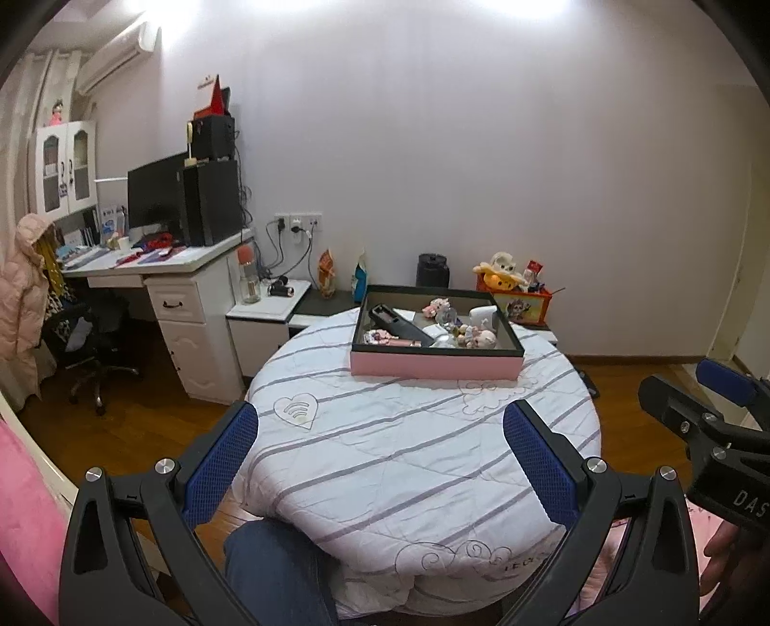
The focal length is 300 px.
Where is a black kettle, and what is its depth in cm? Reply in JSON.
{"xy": [431, 269], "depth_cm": 129.2}
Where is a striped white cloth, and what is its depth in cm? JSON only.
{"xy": [409, 457], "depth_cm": 33.5}
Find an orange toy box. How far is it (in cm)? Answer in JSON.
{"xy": [521, 303], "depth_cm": 122.2}
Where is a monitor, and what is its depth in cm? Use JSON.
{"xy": [159, 202], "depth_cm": 120.6}
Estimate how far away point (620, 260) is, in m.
1.29
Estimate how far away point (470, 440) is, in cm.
35.5
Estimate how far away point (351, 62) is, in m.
1.00
